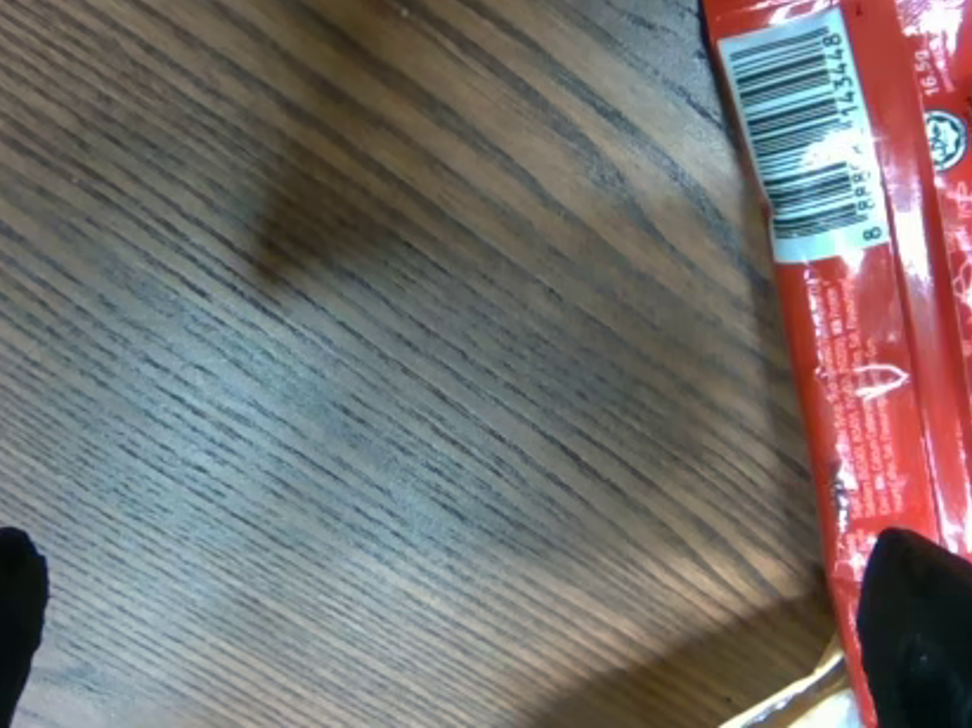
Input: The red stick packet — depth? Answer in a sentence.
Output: The red stick packet has a depth from the camera of 101 millimetres.
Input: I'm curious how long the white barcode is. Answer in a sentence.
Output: The estimate for the length of the white barcode is 32 millimetres.
